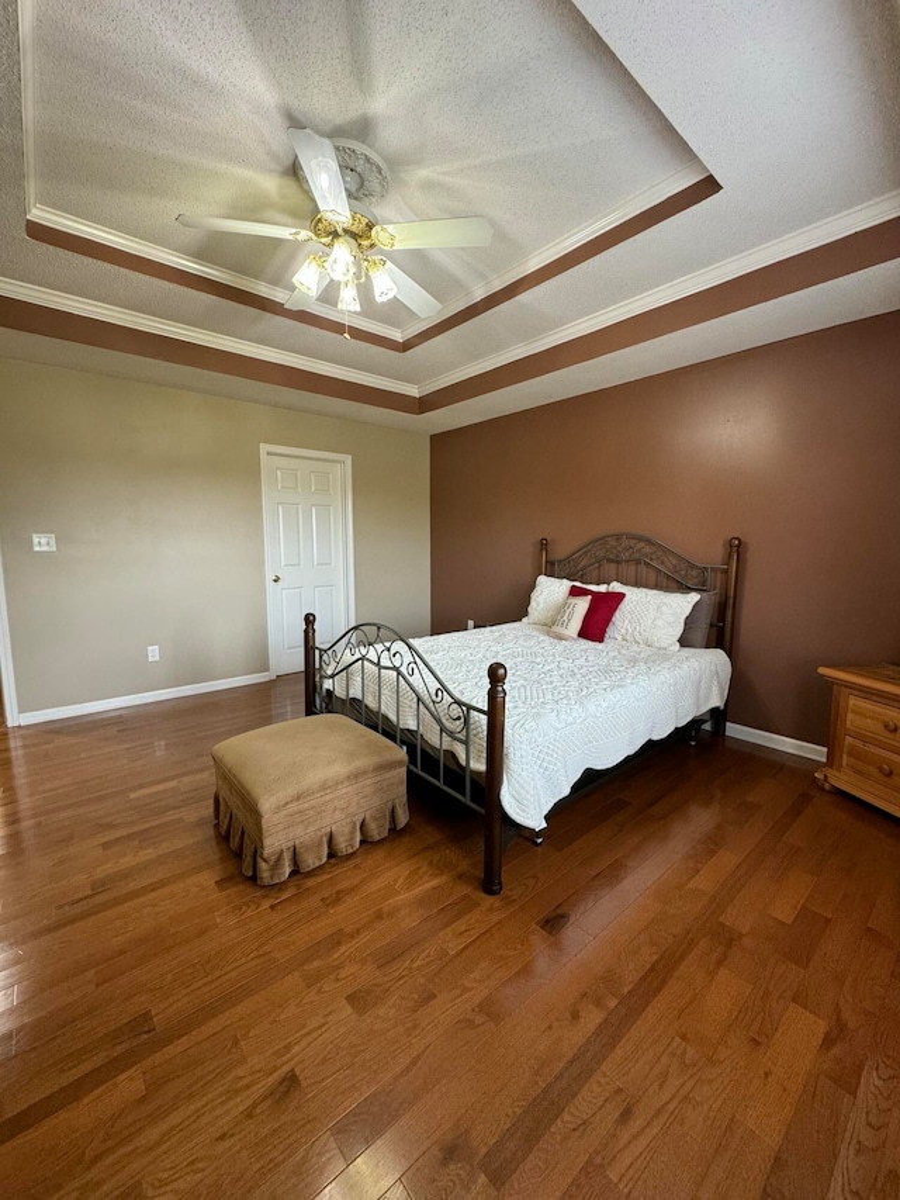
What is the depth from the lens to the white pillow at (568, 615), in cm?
337.7
